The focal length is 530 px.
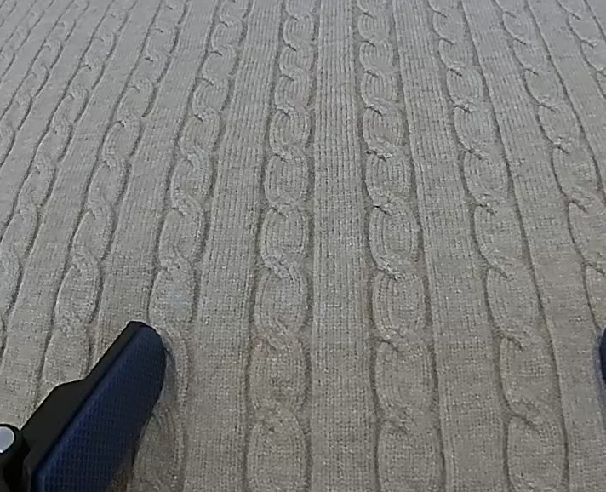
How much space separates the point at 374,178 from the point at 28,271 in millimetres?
110

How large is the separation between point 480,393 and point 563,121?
95mm

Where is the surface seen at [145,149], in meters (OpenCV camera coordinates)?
(-0.054, -0.031, 0.169)

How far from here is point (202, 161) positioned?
0.534 feet

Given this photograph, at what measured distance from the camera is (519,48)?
0.573 feet

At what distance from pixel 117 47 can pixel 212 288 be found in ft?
0.417

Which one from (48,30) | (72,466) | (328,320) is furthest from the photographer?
(48,30)

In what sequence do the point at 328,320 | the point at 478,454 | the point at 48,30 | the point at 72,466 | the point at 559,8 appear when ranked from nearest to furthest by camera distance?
the point at 72,466 < the point at 478,454 < the point at 328,320 < the point at 559,8 < the point at 48,30

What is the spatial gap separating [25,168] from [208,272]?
0.087 metres

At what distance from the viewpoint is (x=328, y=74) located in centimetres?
17.9

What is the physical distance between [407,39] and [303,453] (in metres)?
0.149

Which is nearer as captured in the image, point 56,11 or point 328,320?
point 328,320

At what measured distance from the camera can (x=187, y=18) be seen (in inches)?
8.24

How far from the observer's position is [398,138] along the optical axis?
0.520 ft

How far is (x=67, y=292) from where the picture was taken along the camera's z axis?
5.57 inches

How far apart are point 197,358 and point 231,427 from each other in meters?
0.020

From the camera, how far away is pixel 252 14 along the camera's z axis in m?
0.205

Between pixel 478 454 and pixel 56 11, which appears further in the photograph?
pixel 56 11

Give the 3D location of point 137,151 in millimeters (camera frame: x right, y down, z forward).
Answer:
(-56, -30, 169)

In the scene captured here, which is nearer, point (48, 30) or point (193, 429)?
point (193, 429)

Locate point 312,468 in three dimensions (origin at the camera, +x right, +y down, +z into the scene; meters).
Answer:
(0.001, 0.051, 0.112)

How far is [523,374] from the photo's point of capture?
11.5 centimetres

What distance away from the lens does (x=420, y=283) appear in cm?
13.2
